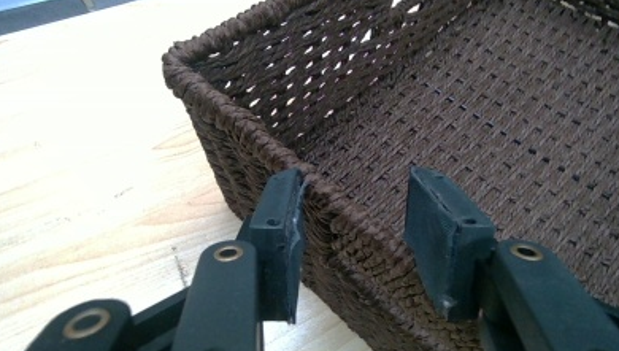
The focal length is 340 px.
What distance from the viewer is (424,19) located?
0.925ft

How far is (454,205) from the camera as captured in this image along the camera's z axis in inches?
3.10

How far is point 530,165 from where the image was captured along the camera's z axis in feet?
0.802

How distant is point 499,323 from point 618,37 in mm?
381

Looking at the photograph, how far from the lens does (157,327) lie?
6.6 cm

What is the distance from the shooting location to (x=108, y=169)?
246mm

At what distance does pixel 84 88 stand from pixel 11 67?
0.225 ft

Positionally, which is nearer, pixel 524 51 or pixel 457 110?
pixel 457 110

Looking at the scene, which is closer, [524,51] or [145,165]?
[145,165]

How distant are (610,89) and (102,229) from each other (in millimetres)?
405

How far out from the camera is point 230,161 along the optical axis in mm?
170

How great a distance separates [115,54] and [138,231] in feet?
0.568

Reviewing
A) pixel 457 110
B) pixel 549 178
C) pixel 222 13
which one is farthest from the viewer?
pixel 222 13

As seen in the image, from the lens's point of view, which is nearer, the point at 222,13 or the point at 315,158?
the point at 315,158

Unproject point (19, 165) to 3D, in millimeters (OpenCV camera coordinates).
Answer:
(-204, -7, 245)

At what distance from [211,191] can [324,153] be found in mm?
83

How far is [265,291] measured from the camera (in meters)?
0.077

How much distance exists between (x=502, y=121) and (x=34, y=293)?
0.337m

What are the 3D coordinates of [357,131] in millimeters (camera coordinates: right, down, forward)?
(37, -33, 258)

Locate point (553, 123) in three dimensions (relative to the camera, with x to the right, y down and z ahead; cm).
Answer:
(19.2, -4.1, 26.4)

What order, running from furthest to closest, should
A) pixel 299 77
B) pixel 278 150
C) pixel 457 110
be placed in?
pixel 457 110 > pixel 299 77 > pixel 278 150

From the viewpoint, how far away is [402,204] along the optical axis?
0.752 feet

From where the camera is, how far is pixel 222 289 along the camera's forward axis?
0.060 m
